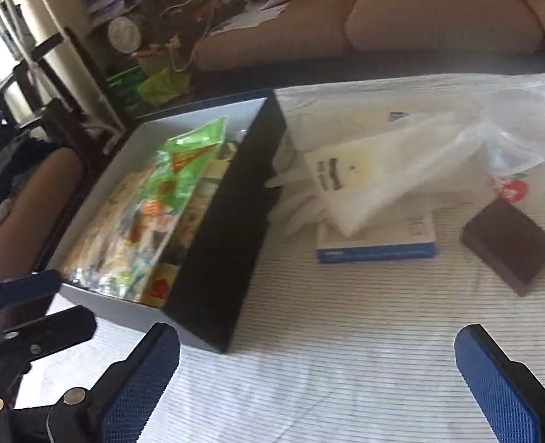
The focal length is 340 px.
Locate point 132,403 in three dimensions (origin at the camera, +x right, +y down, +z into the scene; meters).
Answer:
(-0.041, 0.050, 0.078)

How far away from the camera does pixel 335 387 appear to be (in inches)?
11.02

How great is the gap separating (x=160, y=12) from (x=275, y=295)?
72.80 inches

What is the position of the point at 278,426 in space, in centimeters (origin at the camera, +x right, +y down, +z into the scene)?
(0.0, 19.2, 27.3)

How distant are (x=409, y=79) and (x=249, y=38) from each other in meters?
0.751

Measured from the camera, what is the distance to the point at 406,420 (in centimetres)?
23.6

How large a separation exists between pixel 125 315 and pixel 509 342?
393 mm

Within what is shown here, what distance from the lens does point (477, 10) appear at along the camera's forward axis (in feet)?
2.392

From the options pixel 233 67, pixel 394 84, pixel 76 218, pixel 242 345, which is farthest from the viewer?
pixel 233 67

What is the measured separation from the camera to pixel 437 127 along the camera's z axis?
1.126 feet

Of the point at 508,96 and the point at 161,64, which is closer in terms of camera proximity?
the point at 508,96

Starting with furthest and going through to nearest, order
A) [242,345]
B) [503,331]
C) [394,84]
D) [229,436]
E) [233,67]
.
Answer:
1. [233,67]
2. [394,84]
3. [242,345]
4. [229,436]
5. [503,331]

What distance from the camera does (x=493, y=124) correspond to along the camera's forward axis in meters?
0.269

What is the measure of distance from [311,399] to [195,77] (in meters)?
1.297

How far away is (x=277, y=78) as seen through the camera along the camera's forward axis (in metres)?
1.122

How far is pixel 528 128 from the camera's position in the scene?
24.9 centimetres

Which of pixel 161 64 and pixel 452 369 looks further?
pixel 161 64

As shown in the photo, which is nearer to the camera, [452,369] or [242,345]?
[452,369]

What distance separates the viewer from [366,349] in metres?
0.293

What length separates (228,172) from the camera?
344 mm

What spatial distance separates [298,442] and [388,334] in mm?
134

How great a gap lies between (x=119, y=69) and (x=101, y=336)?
5.740 ft

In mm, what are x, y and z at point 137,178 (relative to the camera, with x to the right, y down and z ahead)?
(-211, -66, 490)
